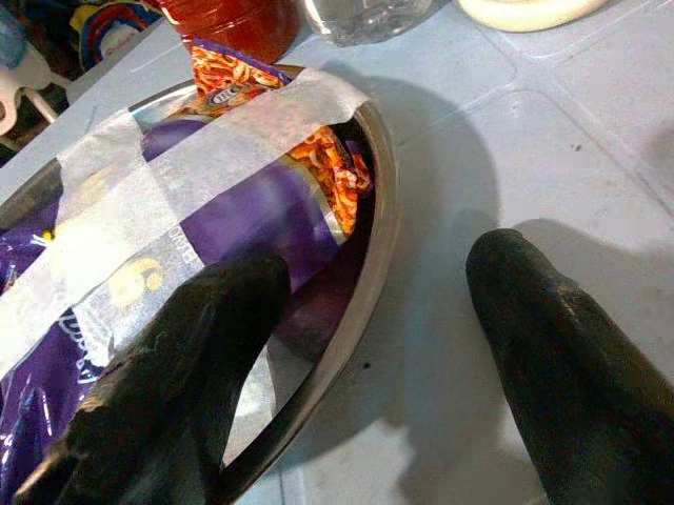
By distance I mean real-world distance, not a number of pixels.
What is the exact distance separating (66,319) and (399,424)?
0.086 m

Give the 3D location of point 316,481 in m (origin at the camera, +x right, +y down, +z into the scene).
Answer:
(-0.005, 0.053, 0.096)

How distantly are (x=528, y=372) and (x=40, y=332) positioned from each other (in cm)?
11.3

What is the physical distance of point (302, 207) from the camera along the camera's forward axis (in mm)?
113

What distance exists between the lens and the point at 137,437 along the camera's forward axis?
5.6 cm

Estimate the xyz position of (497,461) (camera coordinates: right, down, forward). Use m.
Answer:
(0.032, 0.042, 0.084)

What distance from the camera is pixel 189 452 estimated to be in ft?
0.210

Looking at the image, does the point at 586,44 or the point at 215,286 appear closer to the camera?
the point at 215,286

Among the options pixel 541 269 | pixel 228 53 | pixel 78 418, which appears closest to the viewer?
pixel 78 418

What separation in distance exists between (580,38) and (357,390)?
0.456ft

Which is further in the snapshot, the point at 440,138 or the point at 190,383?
the point at 440,138

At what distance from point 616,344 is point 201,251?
0.089 meters

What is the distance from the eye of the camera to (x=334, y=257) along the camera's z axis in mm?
114

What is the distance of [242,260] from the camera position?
0.314ft

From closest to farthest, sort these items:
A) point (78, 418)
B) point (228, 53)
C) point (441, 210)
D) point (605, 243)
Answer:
point (78, 418)
point (605, 243)
point (441, 210)
point (228, 53)

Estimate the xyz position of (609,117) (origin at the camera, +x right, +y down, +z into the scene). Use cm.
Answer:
(7.9, -3.8, 12.4)

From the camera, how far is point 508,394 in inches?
3.31

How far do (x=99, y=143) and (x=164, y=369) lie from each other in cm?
13.3

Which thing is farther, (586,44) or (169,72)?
(169,72)

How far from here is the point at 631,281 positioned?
0.096 metres

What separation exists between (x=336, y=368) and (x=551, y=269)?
4.4cm

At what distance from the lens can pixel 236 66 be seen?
15.2cm

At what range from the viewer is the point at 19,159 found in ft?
0.959
